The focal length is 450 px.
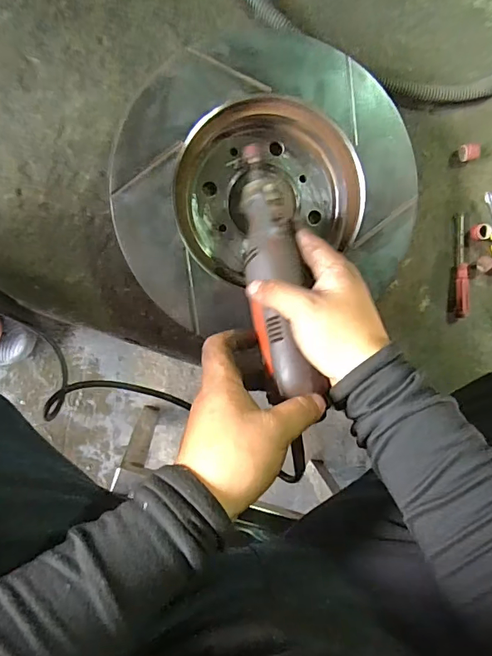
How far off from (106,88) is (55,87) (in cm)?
4.2

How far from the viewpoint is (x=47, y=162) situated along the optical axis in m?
0.387

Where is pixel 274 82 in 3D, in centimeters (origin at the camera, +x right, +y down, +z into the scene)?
(2.3, -20.1, 36.5)

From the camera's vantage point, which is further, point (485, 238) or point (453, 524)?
point (485, 238)

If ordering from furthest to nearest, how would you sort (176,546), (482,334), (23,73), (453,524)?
(482,334)
(23,73)
(453,524)
(176,546)

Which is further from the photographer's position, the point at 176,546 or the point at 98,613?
the point at 176,546

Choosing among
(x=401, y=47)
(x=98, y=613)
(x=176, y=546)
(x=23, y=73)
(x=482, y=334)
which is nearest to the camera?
(x=98, y=613)

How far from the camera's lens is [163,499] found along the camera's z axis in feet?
0.754

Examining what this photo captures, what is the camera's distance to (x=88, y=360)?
639mm

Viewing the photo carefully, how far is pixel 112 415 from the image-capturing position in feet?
2.169

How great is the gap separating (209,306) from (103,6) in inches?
10.55

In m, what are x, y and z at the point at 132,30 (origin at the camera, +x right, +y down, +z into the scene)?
(-0.097, -0.254, 0.382)

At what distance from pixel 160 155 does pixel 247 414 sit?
22.2 cm

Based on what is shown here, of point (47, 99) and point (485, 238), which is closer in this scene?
point (47, 99)

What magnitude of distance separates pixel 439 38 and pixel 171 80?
264 mm

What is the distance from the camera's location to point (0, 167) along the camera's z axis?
0.382 m

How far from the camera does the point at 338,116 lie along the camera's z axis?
373 millimetres

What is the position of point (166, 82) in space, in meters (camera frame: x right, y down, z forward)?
(-0.063, -0.193, 0.350)

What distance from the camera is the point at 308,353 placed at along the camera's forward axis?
296mm

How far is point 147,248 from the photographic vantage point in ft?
1.197

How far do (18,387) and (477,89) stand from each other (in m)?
0.660

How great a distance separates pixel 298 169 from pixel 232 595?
34.6 cm

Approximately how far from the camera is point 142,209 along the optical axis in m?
0.359
